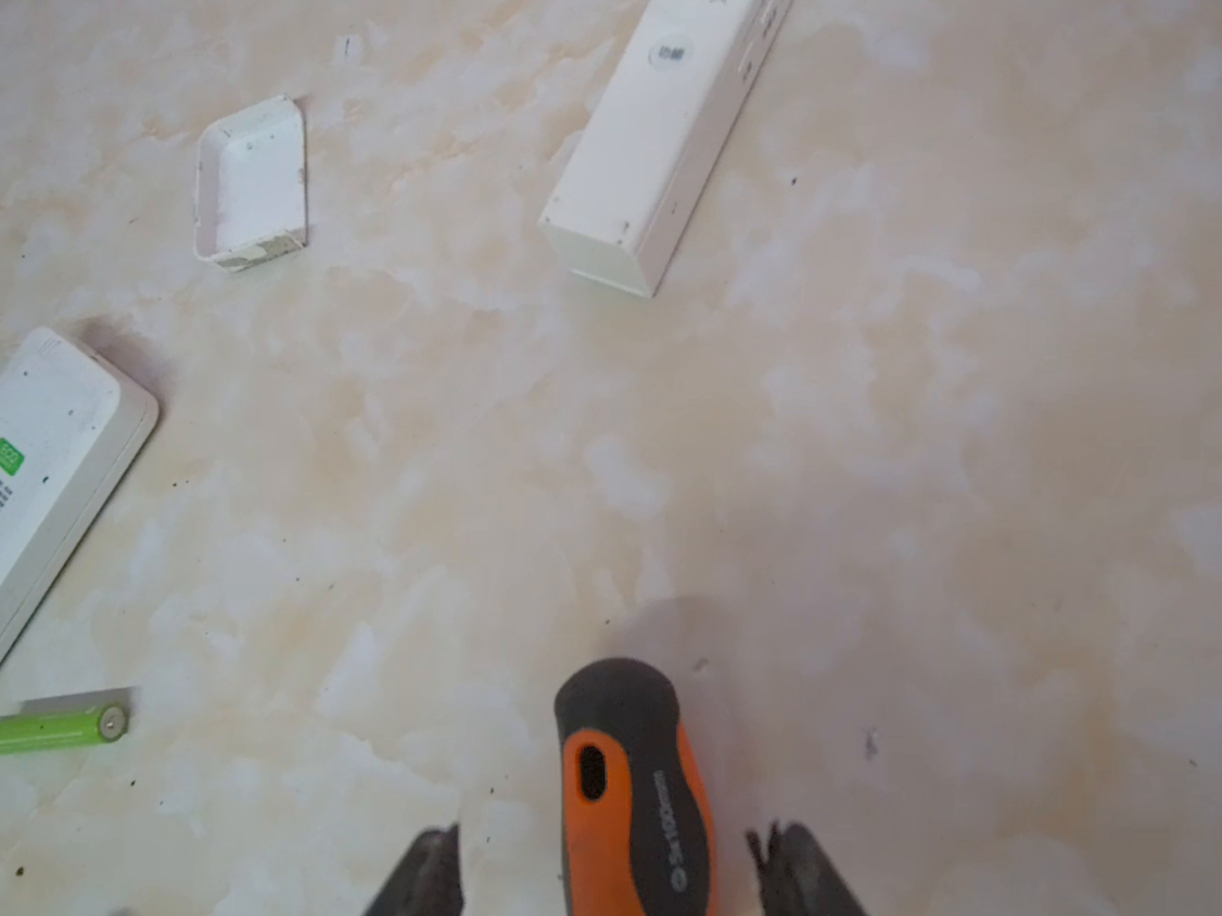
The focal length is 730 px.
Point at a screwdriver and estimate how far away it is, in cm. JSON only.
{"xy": [635, 815], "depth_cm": 13.5}
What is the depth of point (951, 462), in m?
0.168
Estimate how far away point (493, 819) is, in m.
0.173
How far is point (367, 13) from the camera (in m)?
0.269
